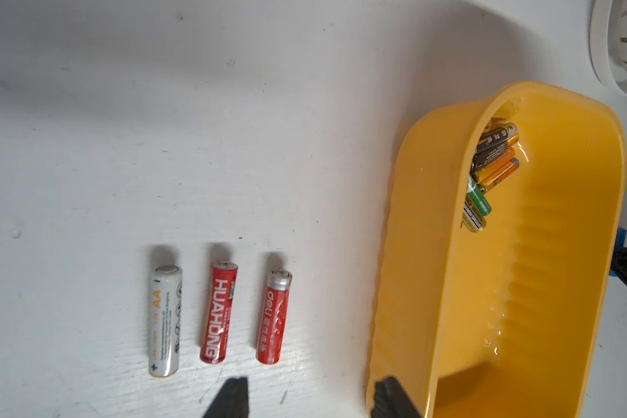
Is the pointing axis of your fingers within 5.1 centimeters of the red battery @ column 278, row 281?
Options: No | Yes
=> Yes
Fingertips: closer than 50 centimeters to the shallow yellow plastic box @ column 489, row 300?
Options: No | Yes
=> Yes
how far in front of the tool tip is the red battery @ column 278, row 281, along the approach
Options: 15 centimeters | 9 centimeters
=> 9 centimeters
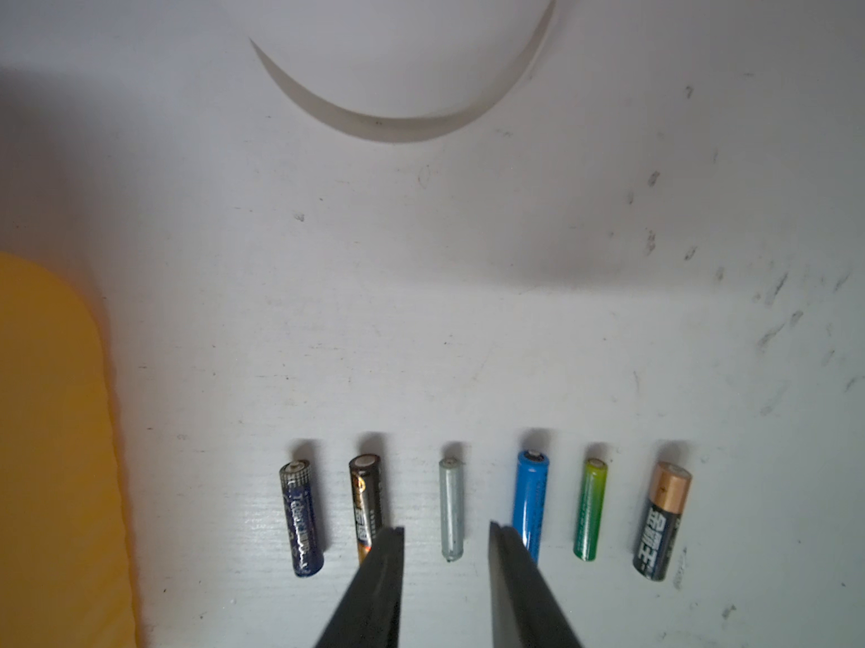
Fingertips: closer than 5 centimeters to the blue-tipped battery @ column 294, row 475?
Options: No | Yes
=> No
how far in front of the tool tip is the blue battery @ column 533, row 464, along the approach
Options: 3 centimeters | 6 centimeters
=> 6 centimeters
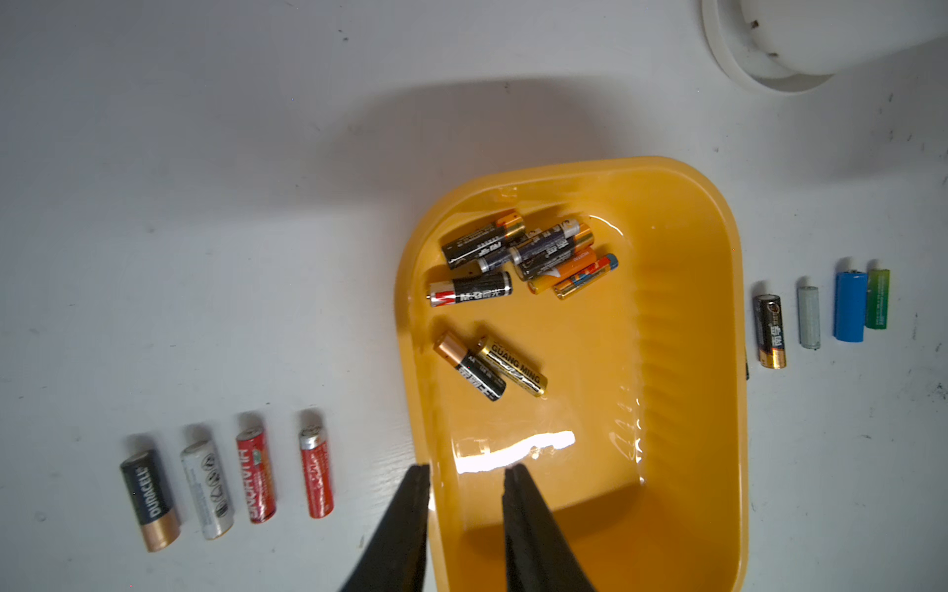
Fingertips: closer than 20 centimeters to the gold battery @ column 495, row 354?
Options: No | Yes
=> Yes
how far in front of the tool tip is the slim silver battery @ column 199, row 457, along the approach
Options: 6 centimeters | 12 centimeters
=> 6 centimeters
